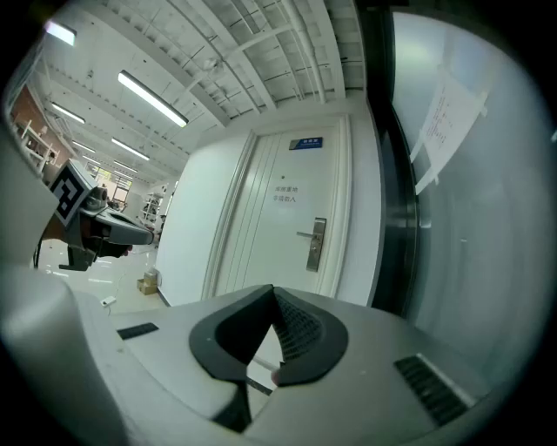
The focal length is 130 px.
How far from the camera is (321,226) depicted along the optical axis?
0.813 m

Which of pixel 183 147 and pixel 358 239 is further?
pixel 183 147

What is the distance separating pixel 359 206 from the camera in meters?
0.726

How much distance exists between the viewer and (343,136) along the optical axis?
0.884 m

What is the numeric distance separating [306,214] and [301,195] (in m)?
0.154

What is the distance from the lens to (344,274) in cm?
65.9

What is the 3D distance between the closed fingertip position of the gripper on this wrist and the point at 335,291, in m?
0.708

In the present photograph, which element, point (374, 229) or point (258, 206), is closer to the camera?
point (374, 229)

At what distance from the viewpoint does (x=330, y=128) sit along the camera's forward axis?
1000 millimetres

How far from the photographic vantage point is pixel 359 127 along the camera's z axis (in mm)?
861

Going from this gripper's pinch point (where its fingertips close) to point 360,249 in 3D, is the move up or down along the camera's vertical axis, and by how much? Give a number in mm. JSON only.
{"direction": "down", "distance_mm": 114}

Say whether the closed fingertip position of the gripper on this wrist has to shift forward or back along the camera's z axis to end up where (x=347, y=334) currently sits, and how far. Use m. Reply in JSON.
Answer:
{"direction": "back", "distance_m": 0.059}

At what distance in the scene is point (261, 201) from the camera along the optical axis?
41.67 inches

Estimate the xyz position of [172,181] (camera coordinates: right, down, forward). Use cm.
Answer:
(-357.8, -131.3, 370.6)

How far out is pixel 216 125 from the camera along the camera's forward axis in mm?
1871

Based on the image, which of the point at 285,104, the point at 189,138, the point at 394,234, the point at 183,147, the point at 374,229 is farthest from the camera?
the point at 183,147

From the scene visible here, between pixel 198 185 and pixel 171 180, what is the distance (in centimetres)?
361.0

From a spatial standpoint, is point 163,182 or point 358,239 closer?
point 358,239

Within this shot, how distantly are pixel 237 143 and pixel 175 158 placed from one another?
2.830 m

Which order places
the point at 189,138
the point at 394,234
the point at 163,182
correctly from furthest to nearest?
the point at 163,182
the point at 189,138
the point at 394,234

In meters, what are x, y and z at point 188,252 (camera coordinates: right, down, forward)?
(-0.936, 0.338, 1.210)

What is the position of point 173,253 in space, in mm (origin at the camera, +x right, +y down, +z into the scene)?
(-1259, 411, 1327)

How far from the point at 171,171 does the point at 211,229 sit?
154.75 inches

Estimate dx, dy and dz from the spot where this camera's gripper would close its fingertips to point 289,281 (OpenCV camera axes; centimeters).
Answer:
(8.4, 34.7, 69.6)

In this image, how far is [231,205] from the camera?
3.744 ft

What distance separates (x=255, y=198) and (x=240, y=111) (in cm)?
159.0

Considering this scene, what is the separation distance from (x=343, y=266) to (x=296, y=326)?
720 millimetres
